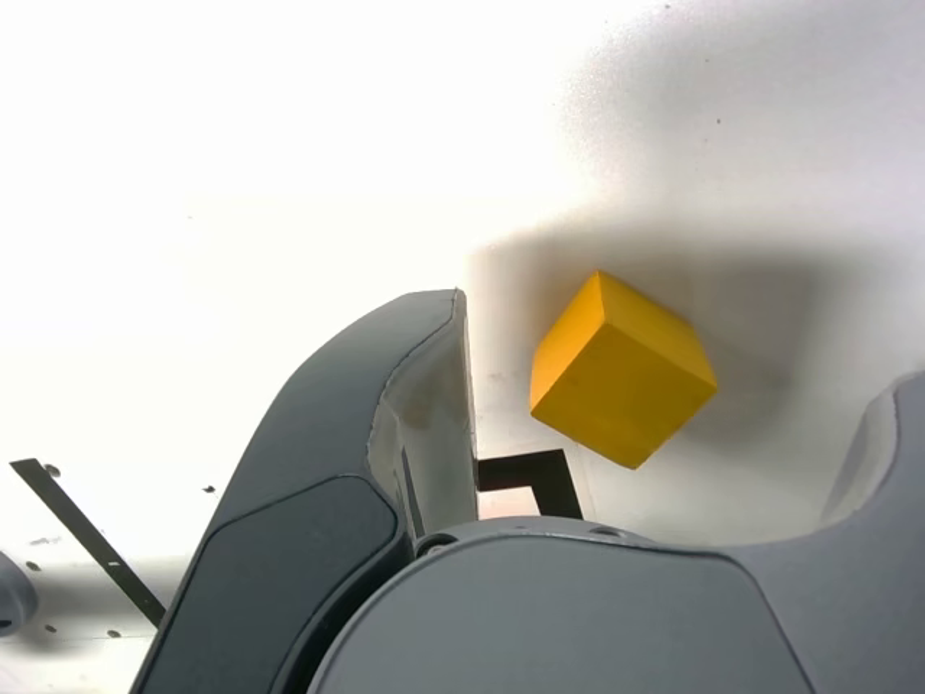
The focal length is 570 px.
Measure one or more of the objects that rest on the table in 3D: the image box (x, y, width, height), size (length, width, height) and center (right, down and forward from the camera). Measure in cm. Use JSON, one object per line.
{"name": "yellow cube", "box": [530, 272, 187, 196], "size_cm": [4.2, 4.1, 4.0], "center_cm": [5.0, 0.4, 18.6]}

